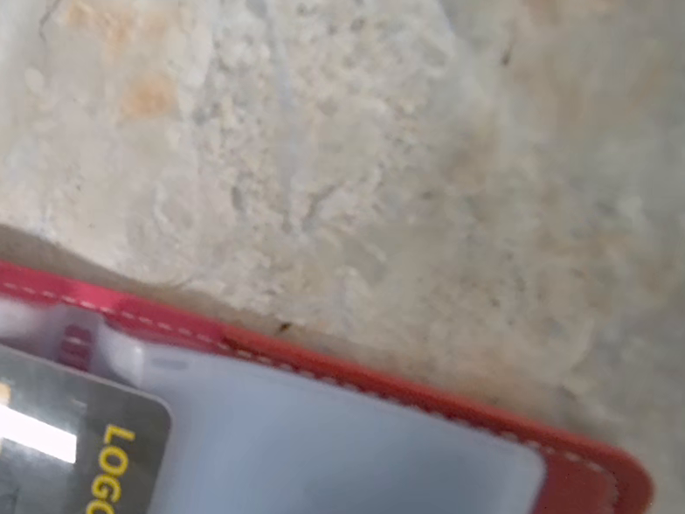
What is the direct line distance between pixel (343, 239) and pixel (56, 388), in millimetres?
approximately 45 mm
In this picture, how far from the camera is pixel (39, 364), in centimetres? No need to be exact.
approximately 7 cm
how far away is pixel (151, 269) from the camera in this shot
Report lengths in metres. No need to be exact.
approximately 0.08 m
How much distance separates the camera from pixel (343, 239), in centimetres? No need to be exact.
approximately 9 cm
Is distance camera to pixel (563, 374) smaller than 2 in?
no
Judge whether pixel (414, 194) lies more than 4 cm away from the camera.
yes
